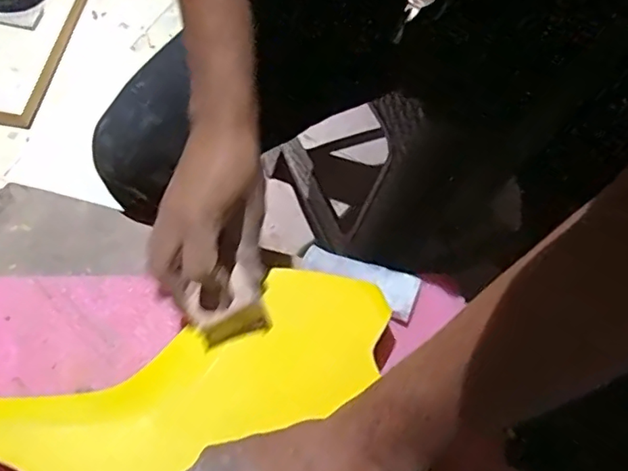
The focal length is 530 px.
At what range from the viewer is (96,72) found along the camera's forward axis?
1.043 m

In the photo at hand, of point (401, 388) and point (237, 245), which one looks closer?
point (401, 388)

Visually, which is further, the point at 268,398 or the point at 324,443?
the point at 268,398

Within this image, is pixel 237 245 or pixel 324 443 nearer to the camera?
pixel 324 443

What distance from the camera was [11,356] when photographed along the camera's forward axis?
0.424 m

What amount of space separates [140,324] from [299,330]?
0.140 meters

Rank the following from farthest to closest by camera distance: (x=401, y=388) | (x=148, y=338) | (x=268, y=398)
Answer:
(x=148, y=338) → (x=268, y=398) → (x=401, y=388)

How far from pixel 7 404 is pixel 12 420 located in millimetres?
15

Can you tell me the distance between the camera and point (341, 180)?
101.8 centimetres

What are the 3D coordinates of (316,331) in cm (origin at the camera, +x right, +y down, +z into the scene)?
(-0.2, 7.4, 43.2)

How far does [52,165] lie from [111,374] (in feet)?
2.178

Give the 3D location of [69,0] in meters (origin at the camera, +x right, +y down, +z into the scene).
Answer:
(-0.555, -0.537, 1.092)

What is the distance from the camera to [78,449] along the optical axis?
36.8 cm

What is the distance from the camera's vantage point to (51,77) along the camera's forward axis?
39.92 inches

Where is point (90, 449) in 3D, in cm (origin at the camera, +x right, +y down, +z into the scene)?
(-16.1, 15.4, 37.0)

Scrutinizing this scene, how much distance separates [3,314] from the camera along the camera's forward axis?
0.440 metres

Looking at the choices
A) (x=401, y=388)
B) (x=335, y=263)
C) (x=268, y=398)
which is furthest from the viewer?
(x=335, y=263)

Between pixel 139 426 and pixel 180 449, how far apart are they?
0.034m

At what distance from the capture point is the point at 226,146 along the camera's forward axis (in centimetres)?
38.6

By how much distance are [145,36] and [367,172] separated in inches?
22.58

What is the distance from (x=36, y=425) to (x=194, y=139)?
9.58 inches

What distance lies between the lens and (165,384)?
0.401 meters

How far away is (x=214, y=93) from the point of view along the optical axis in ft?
1.269
